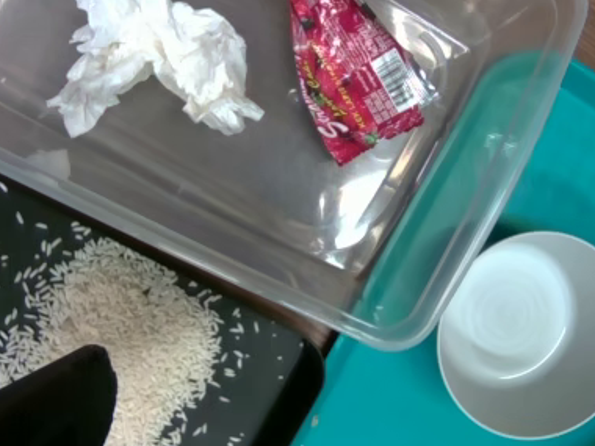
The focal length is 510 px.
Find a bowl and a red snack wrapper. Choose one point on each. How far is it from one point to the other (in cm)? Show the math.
Bowl: at (537, 324), depth: about 33.2 cm
Red snack wrapper: at (364, 86), depth: about 28.3 cm
Difference across the image: about 18.5 cm
Depth difference = 33.2 - 28.3 = 4.9 cm
Total distance = sqrt(difference across the image^2 + depth difference^2) = sqrt(18.5^2 + 4.9^2) = 19.1 cm
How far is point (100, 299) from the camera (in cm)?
29.3
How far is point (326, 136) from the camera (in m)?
0.283
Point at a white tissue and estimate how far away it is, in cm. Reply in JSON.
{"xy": [147, 36], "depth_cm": 23.9}
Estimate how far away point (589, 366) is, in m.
0.315
